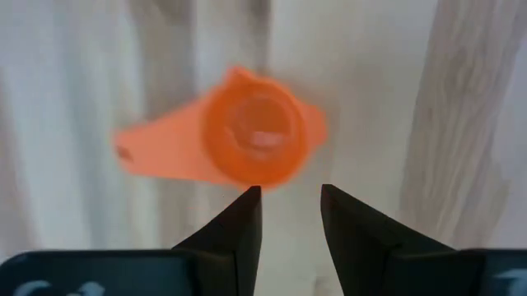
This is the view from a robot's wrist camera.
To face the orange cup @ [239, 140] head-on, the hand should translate 26 mm to the left and 6 mm up.
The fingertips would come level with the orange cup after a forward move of 58 mm.
